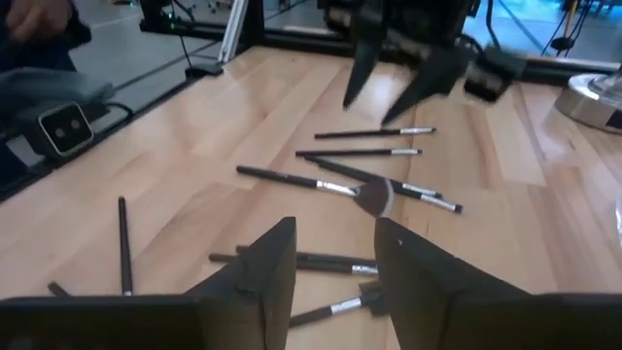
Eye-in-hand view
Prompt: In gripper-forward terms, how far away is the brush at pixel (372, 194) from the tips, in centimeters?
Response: 17.0

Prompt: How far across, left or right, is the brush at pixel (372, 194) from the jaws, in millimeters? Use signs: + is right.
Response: 48

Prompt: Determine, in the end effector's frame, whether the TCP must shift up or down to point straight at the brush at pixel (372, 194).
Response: down

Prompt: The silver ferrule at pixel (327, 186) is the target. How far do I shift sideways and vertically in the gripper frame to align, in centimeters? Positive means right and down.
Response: [0.7, 5.7]

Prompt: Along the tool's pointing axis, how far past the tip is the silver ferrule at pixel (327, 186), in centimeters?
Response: 18.0

